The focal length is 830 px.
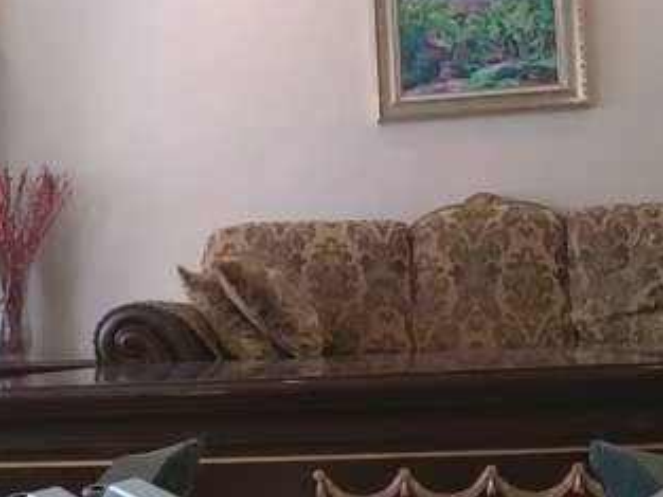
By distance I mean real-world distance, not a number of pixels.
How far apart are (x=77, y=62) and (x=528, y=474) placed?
2.764 m

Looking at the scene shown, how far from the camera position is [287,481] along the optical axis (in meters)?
1.020

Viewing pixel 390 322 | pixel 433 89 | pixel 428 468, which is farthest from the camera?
pixel 433 89

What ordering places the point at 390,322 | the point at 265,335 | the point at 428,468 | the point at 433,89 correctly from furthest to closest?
the point at 433,89, the point at 390,322, the point at 265,335, the point at 428,468

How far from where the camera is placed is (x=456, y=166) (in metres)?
2.988

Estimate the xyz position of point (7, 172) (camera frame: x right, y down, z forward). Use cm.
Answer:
(-118.9, -27.9, 307.3)

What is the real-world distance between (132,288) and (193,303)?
829mm

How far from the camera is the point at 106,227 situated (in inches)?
124.87

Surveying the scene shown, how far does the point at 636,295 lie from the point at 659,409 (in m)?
1.553

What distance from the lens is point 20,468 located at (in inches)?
42.39

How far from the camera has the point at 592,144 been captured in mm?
2920

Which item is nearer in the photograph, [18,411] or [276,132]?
[18,411]

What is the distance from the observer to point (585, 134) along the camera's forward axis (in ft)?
9.600

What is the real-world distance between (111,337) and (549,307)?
132.6 cm

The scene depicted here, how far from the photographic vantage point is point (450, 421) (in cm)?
99.1

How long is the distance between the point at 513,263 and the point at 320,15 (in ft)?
3.952

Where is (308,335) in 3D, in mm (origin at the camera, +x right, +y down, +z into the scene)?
(-65, 243, 2315)

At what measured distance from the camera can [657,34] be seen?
2916 mm

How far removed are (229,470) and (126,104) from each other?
2.416 metres

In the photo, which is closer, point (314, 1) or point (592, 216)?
point (592, 216)

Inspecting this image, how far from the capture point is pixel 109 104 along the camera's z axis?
321.4 cm

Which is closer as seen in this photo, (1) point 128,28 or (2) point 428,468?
(2) point 428,468

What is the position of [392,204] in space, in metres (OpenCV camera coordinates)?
(0.223, -0.160, 3.012)
